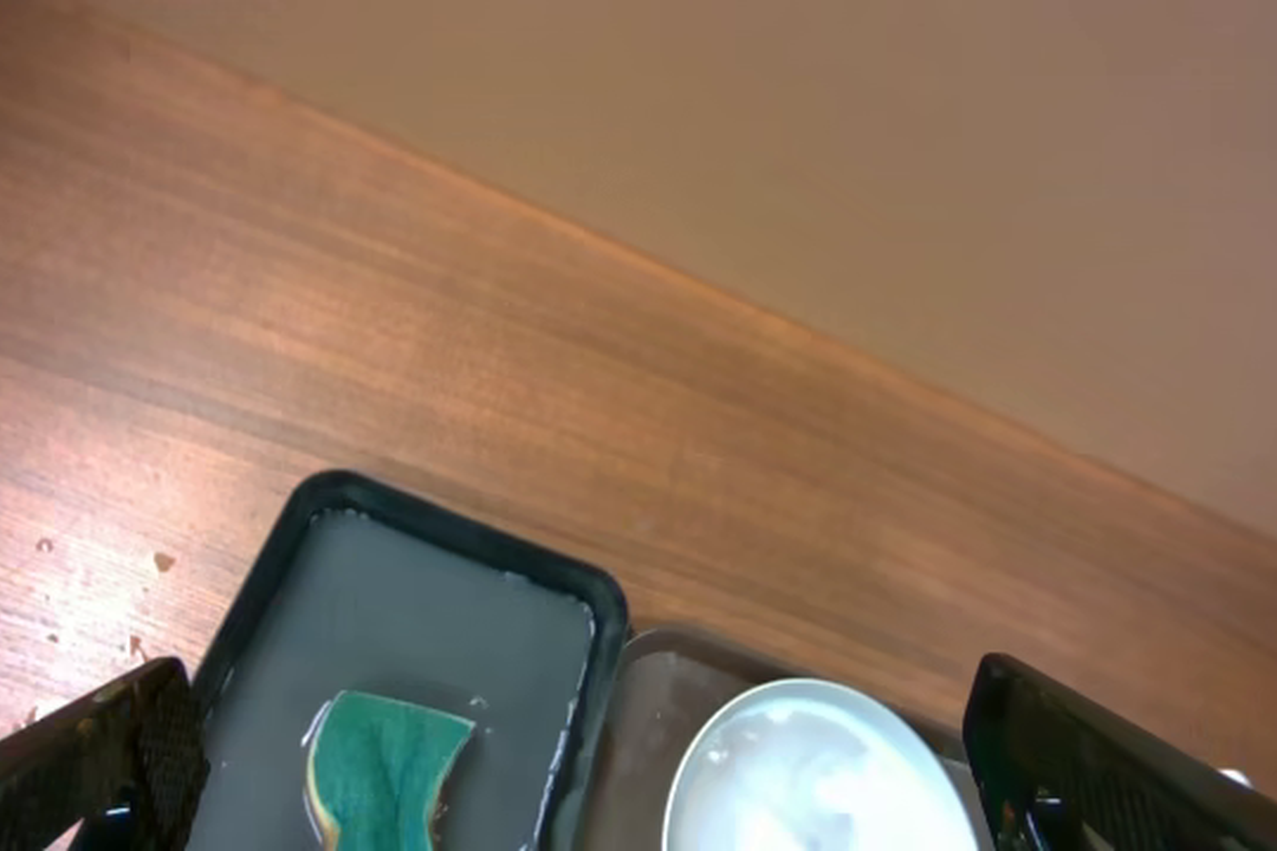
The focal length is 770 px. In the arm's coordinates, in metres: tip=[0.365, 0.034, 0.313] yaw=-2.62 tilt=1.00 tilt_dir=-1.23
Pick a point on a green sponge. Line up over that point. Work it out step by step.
Green sponge: pixel (386, 745)
Spot straight below the gripper: (403, 812)
Offset right in the image: about -0.011 m
Offset up in the image: about 0.027 m
Image right, in the arm's axes = (cos(yaw), sin(yaw)) = (cos(-2.62), sin(-2.62)) = (-0.867, -0.498)
Image up, in the arm's axes = (-sin(yaw), cos(yaw)) = (0.498, -0.867)
Move = offset right * image right + offset up * image up = -0.011 * (-0.867, -0.498) + 0.027 * (0.498, -0.867) = (0.023, -0.018) m
New position = tip + move = (0.365, 0.034) + (0.023, -0.018) = (0.388, 0.016) m
Length of the move = sqrt(0.023^2 + (-0.018)^2) = 0.029 m
Lined up before moving (within 0.02 m)? 0.029 >= 0.02, so no
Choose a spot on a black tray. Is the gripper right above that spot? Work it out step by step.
Black tray: pixel (372, 551)
Spot straight below the gripper: (403, 812)
Offset right in the image: about -0.030 m
Offset up in the image: about 0.128 m
Image right, in the arm's axes = (cos(yaw), sin(yaw)) = (cos(-2.62), sin(-2.62)) = (-0.867, -0.498)
Image up, in the arm's axes = (-sin(yaw), cos(yaw)) = (0.498, -0.867)
Move = offset right * image right + offset up * image up = -0.030 * (-0.867, -0.498) + 0.128 * (0.498, -0.867) = (0.090, -0.096) m
New position = tip + move = (0.365, 0.034) + (0.090, -0.096) = (0.455, -0.062) m
Length of the move = sqrt(0.090^2 + (-0.096)^2) = 0.132 m
Lined up (within 0.02 m)? 0.132 >= 0.02, so no
